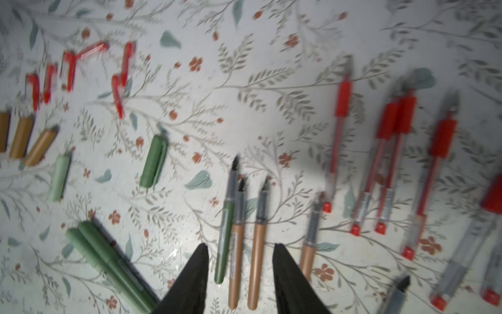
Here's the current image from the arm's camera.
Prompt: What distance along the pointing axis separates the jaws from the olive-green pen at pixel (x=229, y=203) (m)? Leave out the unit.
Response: 0.077

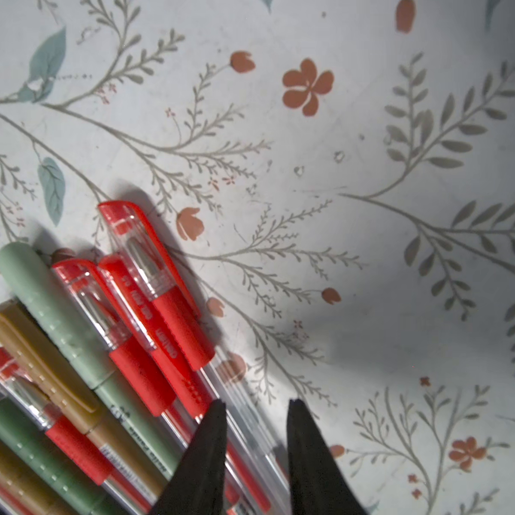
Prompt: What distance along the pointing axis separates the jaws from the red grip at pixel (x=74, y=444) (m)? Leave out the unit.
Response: 0.007

